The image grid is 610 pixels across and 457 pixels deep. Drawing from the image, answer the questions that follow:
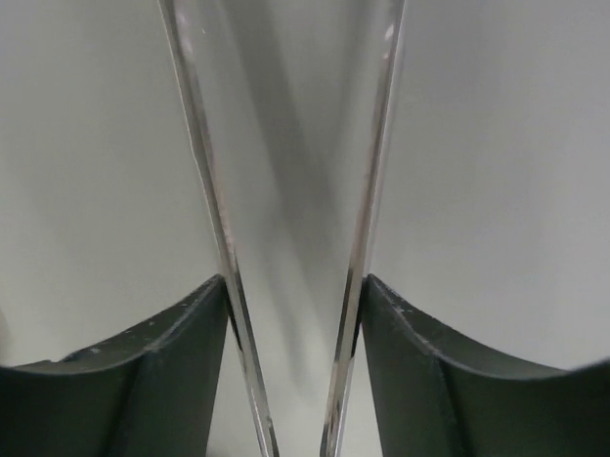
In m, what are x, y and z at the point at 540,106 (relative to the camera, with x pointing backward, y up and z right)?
(-0.155, 0.050, 0.096)

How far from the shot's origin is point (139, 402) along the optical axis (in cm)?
6.5

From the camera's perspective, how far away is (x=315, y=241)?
173 millimetres

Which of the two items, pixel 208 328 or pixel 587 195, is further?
pixel 587 195

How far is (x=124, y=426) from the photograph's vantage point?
6.0 cm

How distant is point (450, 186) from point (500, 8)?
69 millimetres

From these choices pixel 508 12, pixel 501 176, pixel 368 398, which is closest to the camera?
pixel 508 12

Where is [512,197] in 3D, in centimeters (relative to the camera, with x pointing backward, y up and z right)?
(-16.8, 1.4, 9.1)

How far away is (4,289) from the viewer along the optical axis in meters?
0.179

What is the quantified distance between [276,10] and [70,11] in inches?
3.03

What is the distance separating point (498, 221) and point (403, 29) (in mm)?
91

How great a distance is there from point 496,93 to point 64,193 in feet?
0.611

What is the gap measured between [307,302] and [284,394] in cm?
5.7

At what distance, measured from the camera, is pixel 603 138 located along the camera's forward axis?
160mm

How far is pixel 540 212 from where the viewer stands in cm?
17.0

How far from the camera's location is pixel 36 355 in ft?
0.629

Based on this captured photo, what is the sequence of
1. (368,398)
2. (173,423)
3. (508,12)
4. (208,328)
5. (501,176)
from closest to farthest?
(173,423) → (208,328) → (508,12) → (501,176) → (368,398)

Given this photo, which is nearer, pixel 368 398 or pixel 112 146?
pixel 112 146

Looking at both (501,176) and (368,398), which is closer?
(501,176)

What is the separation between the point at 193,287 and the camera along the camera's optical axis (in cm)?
18.0

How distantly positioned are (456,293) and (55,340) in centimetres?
19.9

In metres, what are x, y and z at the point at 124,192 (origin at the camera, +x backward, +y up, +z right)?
(-0.165, 0.015, -0.078)

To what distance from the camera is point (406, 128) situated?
6.21 inches
